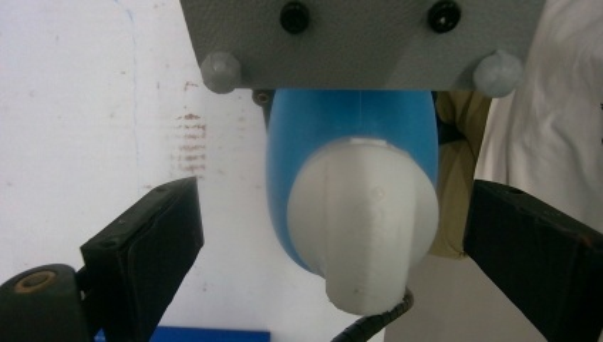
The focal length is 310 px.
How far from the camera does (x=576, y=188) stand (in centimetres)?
35.2

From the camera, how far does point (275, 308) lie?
1.224 ft

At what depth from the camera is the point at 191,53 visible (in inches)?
12.64

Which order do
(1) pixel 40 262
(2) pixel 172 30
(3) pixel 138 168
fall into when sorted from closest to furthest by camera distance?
(2) pixel 172 30, (3) pixel 138 168, (1) pixel 40 262

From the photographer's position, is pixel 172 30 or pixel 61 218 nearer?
pixel 172 30

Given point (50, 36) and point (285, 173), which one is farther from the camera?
point (50, 36)

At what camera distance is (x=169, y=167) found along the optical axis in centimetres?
34.4

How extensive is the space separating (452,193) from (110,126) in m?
0.456

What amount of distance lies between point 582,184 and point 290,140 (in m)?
0.406

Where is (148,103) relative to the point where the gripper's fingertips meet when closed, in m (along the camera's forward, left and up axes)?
(0.218, 0.174, 0.081)

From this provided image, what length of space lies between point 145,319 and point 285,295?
0.323 m

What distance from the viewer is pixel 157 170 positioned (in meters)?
0.345

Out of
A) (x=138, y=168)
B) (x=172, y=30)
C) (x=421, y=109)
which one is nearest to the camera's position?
(x=421, y=109)

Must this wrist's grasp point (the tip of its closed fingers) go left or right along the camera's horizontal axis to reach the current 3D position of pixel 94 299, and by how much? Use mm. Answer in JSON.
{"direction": "left", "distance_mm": 52}

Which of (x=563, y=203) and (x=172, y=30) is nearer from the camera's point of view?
(x=172, y=30)

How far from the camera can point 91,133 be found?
0.338 metres

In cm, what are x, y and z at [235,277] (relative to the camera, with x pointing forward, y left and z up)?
(36.7, 7.9, -12.5)

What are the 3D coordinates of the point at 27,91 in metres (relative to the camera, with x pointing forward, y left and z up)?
(0.330, 0.295, 0.085)

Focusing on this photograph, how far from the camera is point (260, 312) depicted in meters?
0.374

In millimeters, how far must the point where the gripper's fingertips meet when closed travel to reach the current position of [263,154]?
233

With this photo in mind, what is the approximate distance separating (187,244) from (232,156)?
0.846 feet

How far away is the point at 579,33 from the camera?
1.085 feet

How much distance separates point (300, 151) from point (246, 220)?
0.892 feet

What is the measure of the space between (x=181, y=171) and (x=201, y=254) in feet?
0.328

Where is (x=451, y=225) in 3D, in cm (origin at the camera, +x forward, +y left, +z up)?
(45.0, -21.9, -8.0)

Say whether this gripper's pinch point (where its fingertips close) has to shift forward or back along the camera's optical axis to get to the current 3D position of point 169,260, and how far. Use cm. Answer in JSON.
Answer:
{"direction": "back", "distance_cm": 3.4}

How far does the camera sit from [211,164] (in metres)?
0.343
